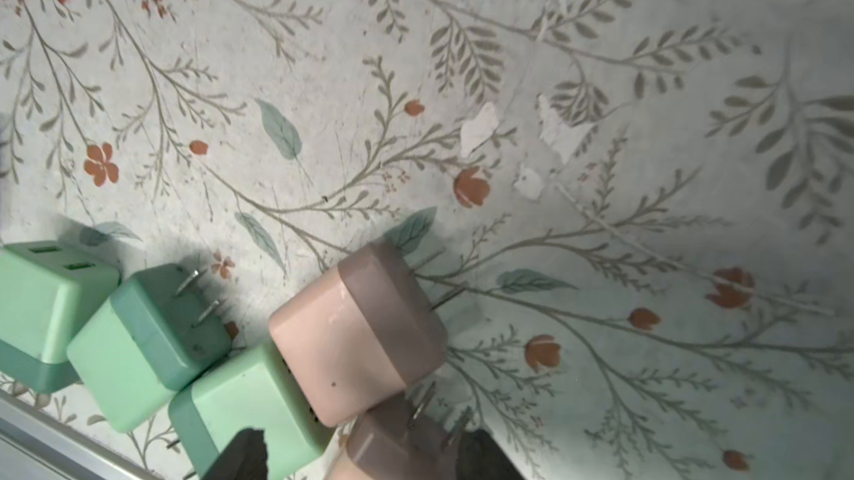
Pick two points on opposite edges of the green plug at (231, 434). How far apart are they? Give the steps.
True span ≈ 4.6 cm
Endpoints: (190, 462), (300, 389)
Apparent span = √((300 − 190)² + (462 − 389)²) = 132 px
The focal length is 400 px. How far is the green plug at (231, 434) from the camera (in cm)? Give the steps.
Depth = focal length × true span / apparent span = 400 × 4.6 / 132 = 13.9 cm
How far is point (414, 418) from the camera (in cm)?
13.6
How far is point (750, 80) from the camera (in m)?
0.117
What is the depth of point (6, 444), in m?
0.194
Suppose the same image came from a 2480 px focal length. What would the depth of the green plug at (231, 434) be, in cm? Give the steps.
Depth = focal length × true span / apparent span = 2480 × 4.6 / 132 = 86.4 cm
